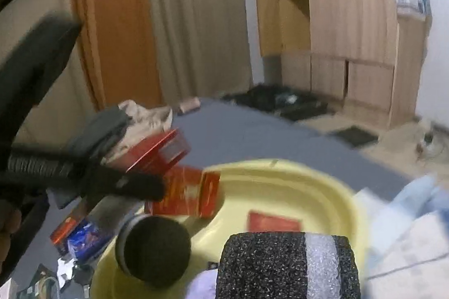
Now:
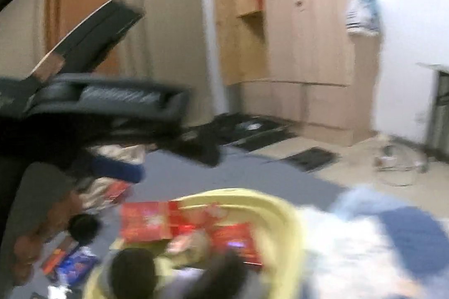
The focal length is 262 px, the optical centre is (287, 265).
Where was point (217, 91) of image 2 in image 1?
[255, 61]
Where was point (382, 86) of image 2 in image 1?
[427, 72]
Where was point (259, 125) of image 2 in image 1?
[297, 98]
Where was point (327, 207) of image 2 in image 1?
[386, 196]
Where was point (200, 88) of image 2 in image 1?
[238, 57]
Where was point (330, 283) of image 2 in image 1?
[388, 290]
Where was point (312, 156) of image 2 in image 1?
[354, 134]
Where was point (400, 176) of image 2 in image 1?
[440, 167]
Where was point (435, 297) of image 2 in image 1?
out of view
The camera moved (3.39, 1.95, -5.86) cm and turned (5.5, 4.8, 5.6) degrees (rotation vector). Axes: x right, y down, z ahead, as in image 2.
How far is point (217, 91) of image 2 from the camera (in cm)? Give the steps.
Match in image 1: (255, 61)
Lens distortion: too large to triangulate
Estimated depth ≈ 199.4 cm
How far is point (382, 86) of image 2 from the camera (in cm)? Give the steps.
Match in image 1: (427, 72)
Lens distortion: too large to triangulate
Estimated depth ≈ 160.1 cm
